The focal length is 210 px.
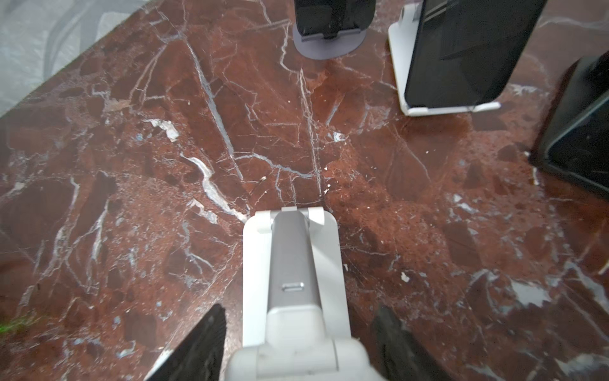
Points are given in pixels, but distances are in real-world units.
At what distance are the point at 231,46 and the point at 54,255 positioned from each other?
0.924ft

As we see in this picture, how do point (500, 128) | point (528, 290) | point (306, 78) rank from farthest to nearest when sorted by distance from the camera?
point (306, 78), point (500, 128), point (528, 290)

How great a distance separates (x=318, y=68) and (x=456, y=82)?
5.13 inches

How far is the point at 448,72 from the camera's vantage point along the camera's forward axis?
0.162m

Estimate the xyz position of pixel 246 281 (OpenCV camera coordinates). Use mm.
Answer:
(-33, 55, 142)

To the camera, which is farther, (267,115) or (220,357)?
(267,115)

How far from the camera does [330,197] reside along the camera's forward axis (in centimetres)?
18.6

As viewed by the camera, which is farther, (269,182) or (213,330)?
(269,182)

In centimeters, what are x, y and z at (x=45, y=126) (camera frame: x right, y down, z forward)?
(-31.8, -7.8, 27.1)

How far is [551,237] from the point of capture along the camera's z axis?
0.153 m

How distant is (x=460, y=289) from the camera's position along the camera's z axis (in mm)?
151

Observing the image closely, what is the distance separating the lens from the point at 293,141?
210mm

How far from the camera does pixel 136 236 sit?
202mm

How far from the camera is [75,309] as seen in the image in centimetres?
18.8

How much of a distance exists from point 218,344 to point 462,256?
0.169 metres

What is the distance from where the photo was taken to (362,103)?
0.213 meters

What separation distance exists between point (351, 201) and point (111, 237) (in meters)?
0.227

